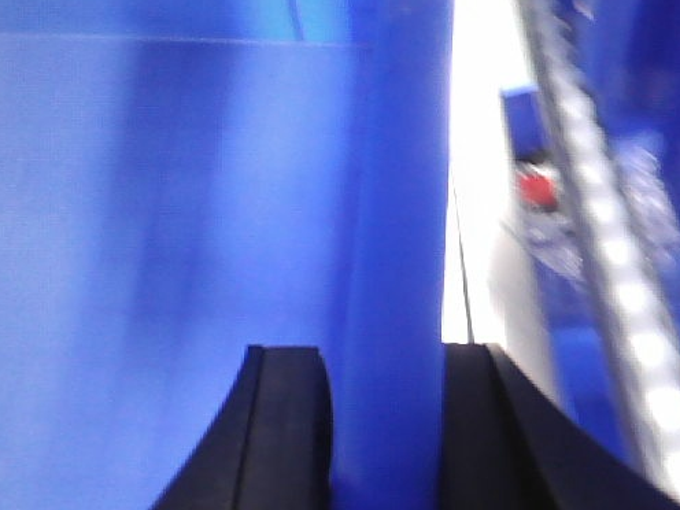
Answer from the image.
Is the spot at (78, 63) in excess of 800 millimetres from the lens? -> no
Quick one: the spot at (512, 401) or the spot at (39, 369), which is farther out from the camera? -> The more distant is the spot at (39, 369).
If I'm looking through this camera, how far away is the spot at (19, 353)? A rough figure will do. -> Maybe 286 millimetres.
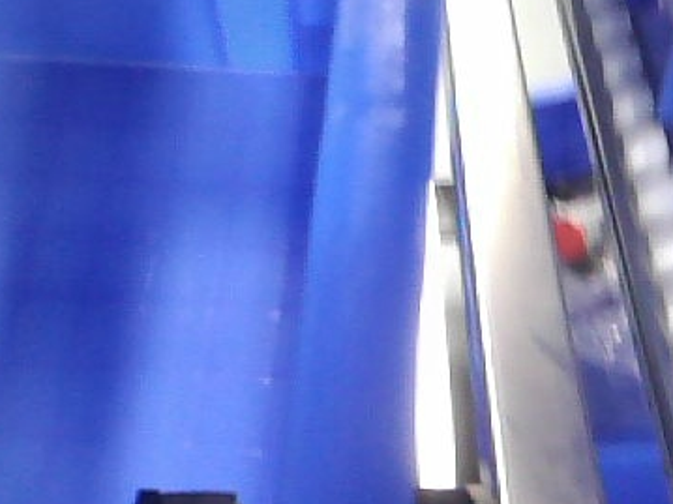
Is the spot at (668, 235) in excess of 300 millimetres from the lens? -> yes
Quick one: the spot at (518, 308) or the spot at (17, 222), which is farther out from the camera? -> The more distant is the spot at (518, 308).
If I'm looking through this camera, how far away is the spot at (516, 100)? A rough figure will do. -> Maybe 496 millimetres.
